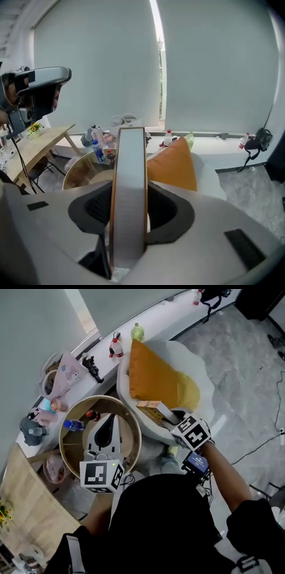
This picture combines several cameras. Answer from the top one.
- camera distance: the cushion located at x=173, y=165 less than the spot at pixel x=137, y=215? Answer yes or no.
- No.
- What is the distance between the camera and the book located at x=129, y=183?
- ~89 mm.
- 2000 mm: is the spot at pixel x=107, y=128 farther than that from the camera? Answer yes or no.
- No.
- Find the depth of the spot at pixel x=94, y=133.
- ~744 mm.
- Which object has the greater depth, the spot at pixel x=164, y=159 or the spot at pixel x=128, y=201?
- The spot at pixel x=164, y=159.
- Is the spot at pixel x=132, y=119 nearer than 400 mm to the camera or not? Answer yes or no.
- No.
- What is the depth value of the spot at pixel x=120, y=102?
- ~766 mm.
